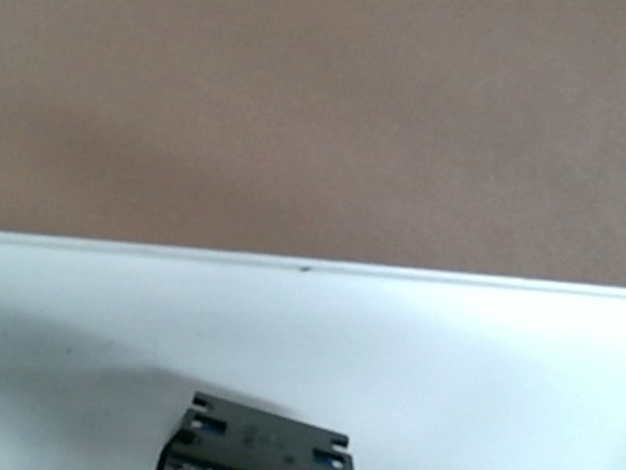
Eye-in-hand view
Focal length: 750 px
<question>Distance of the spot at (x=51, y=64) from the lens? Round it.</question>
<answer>As far as I can tell, the spot at (x=51, y=64) is 39 cm from the camera.</answer>
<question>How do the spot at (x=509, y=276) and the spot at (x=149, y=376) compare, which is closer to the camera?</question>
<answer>The nearer to the camera, of the spot at (x=509, y=276) and the spot at (x=149, y=376), is the spot at (x=149, y=376).</answer>
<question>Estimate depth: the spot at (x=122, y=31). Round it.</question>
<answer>From the lens, the spot at (x=122, y=31) is about 39 cm away.</answer>
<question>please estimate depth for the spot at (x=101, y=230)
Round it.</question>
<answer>The depth at the spot at (x=101, y=230) is 39 cm.</answer>
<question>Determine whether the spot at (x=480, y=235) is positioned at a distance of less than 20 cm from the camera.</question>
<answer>no</answer>
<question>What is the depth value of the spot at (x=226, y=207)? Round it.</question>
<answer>The z-distance from the camera to the spot at (x=226, y=207) is 39 cm.</answer>
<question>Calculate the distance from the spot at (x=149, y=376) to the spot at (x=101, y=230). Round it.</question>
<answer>Straight-line distance, the spot at (x=149, y=376) to the spot at (x=101, y=230): 22 cm.</answer>
